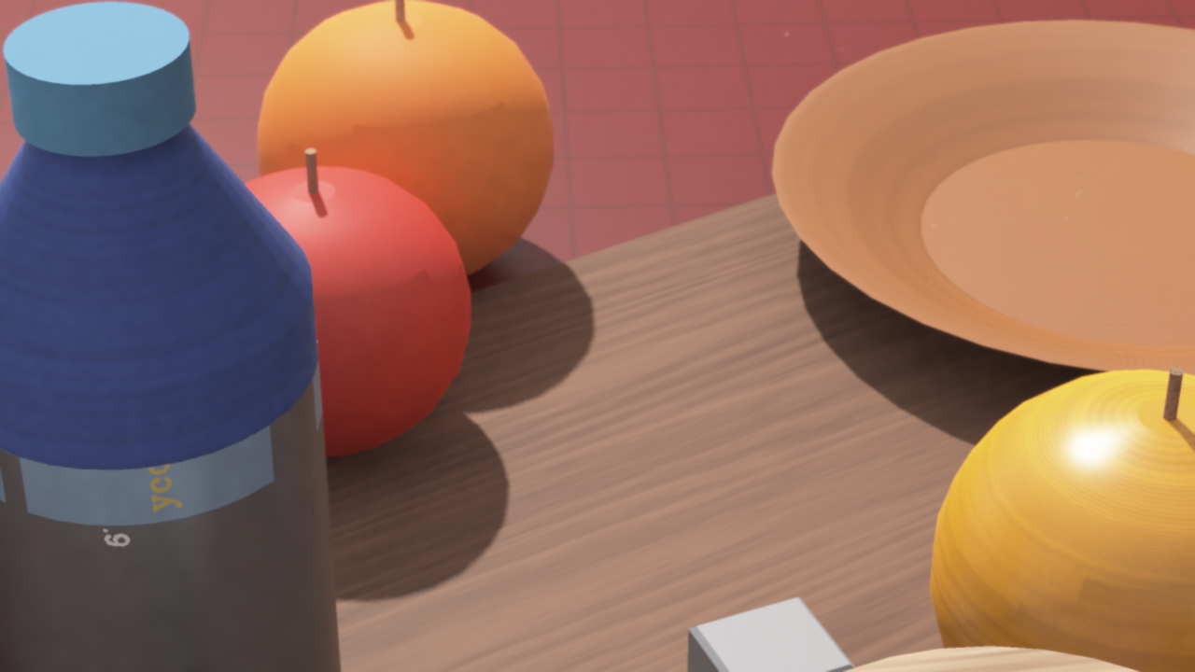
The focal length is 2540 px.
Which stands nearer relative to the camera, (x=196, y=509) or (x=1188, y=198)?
(x=196, y=509)

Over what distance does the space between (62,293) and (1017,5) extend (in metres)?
0.439

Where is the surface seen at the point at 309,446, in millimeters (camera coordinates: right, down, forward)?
(-51, 20, 449)

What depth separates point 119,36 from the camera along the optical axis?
417mm

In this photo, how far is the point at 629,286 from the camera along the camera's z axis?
64.6 cm

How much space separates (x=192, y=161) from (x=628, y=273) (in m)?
0.241

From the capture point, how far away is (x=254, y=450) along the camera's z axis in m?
0.433

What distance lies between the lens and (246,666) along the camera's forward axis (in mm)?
454

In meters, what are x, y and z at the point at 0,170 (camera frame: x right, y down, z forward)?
(-0.164, -0.045, 0.697)

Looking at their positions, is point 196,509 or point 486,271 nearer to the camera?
point 196,509

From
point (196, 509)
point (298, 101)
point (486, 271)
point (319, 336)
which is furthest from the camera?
point (486, 271)

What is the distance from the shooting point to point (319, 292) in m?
0.545

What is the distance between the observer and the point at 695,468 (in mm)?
581

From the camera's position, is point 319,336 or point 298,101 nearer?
point 319,336

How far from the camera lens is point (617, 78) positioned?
2.436 feet

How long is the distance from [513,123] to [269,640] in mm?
195

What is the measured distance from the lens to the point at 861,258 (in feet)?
2.057

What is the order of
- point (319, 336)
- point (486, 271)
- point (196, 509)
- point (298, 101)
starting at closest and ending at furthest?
point (196, 509), point (319, 336), point (298, 101), point (486, 271)

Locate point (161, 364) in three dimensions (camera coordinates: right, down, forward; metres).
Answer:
(-0.071, 0.005, 0.416)

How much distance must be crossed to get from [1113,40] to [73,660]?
0.388m

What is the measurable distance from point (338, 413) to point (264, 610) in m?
0.108

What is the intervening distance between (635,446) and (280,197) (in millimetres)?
100

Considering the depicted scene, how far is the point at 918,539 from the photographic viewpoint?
55.8 centimetres
